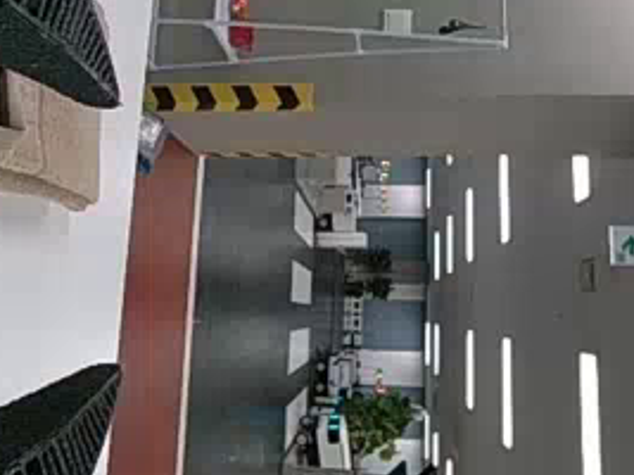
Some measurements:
From the lens, the towel located at (67, 146) is about 0.41 metres away.
From the lens, the surface at (506, 236) is about 6.36 metres away.
From the lens, the surface at (309, 295) is about 8.42 metres away.
From the lens, the surface at (566, 438) is about 4.27 metres away.
From the lens, the surface at (461, 122) is about 2.42 metres away.
From the lens, the surface at (134, 371) is about 2.57 metres away.
